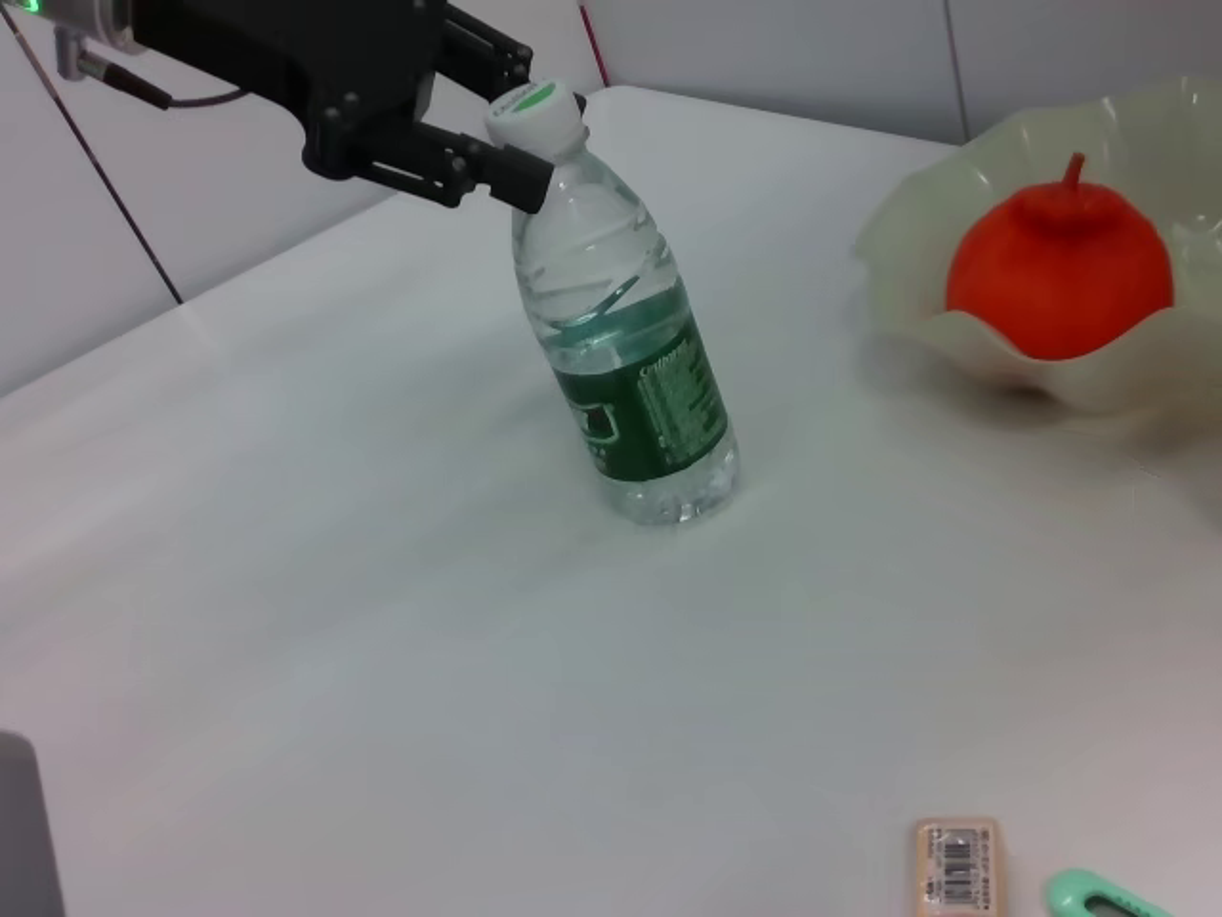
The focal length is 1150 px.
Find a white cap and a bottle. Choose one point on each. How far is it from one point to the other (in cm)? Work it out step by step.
White cap: pixel (537, 119), depth ≈ 39.4 cm
Bottle: pixel (604, 297), depth ≈ 41.8 cm
Gap across the image ≈ 6.1 cm
Depth gap = 41.8 − 39.4 = 2.4 cm
Total distance = √(gap across the image² + depth gap²) = √(6.1² + 2.4²) = 6.6 cm
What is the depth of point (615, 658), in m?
0.422
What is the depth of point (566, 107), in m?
0.396
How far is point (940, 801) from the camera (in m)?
0.332
